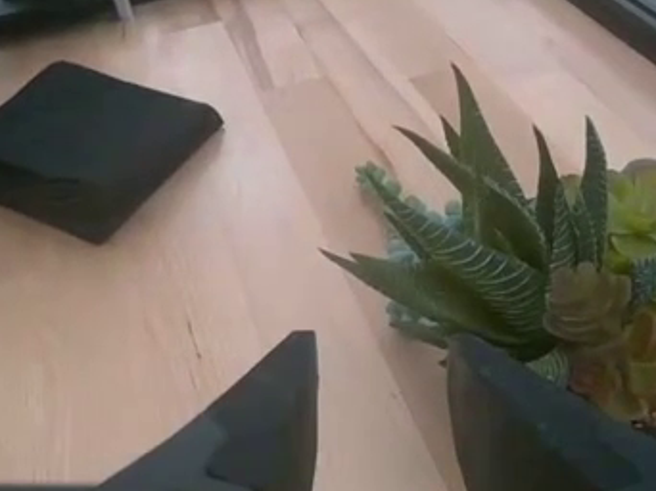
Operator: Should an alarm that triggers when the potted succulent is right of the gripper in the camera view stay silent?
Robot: no
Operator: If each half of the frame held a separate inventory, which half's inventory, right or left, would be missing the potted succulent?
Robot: left
